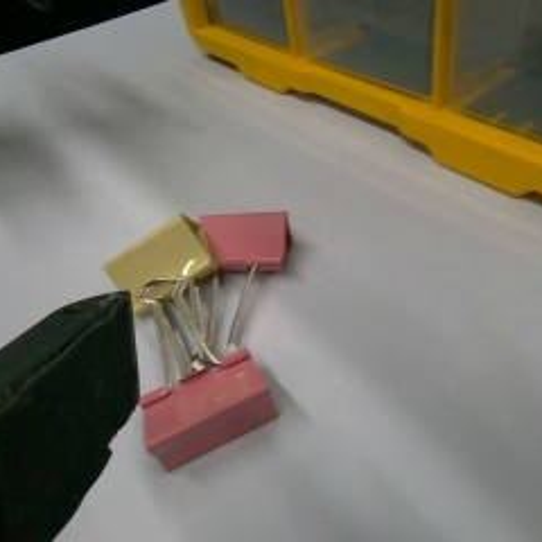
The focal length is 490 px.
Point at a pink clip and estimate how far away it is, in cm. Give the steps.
Position in the image: (199, 414)
Endpoints: (145, 439), (265, 379)
Apparent span = √((265 - 145)² + (439 - 379)²) = 134 px
Physical span ≈ 4.2 cm
Distance from the camera = focal length × physical span / apparent span = 490 × 4.2 / 134 = 15.4 cm
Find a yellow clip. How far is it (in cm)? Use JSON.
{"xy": [170, 254], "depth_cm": 20.7}
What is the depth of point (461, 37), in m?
0.23
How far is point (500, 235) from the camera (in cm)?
22.2
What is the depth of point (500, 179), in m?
0.24
